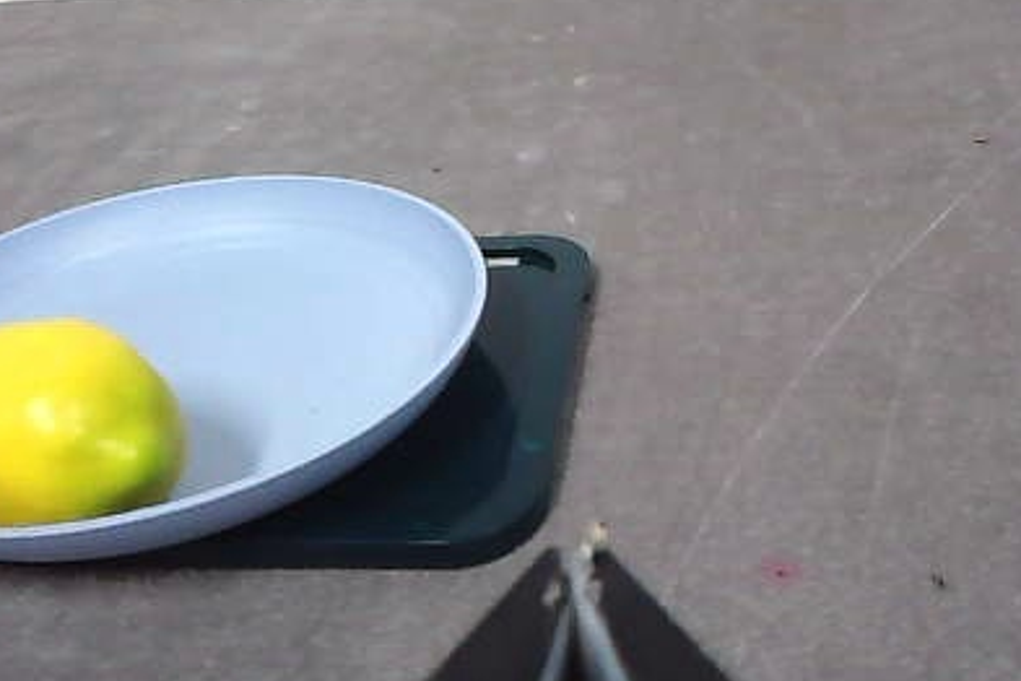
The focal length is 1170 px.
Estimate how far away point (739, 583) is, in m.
0.285
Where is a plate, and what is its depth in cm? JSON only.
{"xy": [318, 308], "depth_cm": 38.9}
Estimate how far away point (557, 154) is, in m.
0.498
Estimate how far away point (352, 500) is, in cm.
31.5
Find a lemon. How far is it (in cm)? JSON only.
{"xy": [42, 419], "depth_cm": 27.4}
